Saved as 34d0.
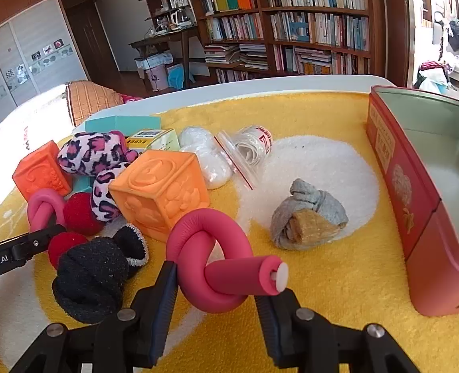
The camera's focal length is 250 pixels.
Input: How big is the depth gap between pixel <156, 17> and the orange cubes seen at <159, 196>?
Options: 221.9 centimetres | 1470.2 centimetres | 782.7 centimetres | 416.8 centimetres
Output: 221.9 centimetres
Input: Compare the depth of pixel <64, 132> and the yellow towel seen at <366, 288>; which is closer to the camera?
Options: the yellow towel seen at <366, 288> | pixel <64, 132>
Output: the yellow towel seen at <366, 288>
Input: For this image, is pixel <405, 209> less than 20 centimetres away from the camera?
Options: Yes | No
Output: Yes
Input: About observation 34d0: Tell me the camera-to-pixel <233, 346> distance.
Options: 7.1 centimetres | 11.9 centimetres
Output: 11.9 centimetres
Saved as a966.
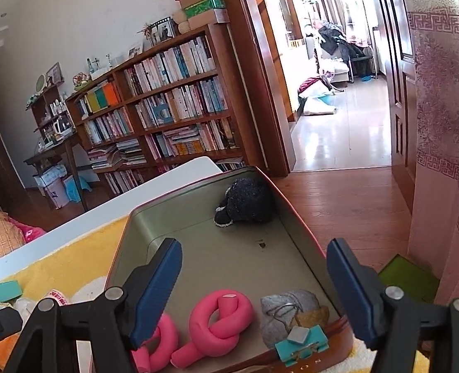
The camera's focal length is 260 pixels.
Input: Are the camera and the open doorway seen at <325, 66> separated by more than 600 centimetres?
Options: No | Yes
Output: No
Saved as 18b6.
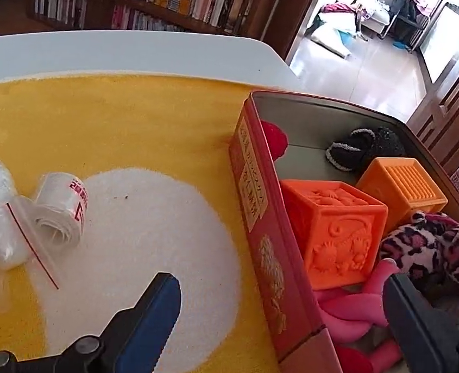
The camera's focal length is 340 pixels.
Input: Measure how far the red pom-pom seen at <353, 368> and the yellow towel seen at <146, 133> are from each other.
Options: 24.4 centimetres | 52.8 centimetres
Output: 24.4 centimetres
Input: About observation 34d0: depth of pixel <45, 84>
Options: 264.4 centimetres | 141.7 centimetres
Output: 264.4 centimetres
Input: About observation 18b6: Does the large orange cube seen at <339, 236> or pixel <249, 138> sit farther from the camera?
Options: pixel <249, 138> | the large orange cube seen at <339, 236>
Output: pixel <249, 138>
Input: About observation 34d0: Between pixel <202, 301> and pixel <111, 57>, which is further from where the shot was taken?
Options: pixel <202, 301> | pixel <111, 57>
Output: pixel <111, 57>
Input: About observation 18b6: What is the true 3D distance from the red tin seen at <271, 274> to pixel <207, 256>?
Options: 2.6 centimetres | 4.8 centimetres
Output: 4.8 centimetres
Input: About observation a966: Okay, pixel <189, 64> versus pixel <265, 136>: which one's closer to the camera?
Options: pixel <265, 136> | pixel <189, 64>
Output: pixel <189, 64>
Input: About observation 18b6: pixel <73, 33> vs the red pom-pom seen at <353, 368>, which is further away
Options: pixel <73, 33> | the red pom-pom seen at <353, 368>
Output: pixel <73, 33>
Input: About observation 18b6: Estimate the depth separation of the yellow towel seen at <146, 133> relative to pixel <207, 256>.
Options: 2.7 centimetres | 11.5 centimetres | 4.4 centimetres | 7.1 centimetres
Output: 7.1 centimetres
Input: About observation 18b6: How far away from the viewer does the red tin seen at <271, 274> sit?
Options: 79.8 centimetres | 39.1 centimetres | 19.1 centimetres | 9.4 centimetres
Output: 19.1 centimetres
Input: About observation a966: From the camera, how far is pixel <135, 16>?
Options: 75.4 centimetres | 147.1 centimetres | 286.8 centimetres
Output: 147.1 centimetres
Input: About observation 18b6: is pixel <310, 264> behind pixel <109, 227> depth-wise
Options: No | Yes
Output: No
